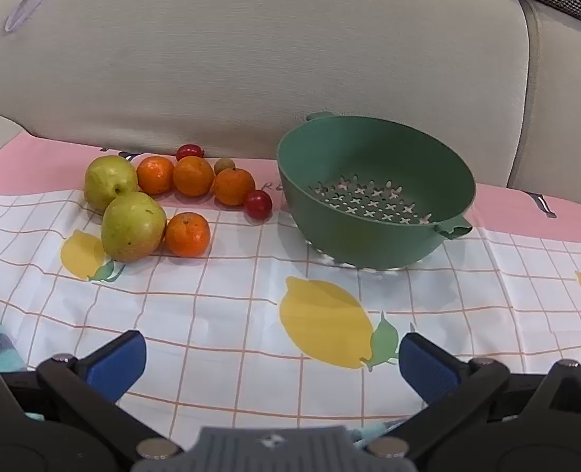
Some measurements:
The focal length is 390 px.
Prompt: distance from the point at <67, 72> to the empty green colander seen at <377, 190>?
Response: 46.7 centimeters

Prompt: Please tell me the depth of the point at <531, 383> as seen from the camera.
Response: 7.7 centimeters

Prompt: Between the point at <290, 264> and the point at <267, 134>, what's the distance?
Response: 20.7 centimeters

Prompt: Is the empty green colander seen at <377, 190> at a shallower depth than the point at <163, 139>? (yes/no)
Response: yes

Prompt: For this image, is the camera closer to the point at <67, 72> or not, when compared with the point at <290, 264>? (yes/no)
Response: no

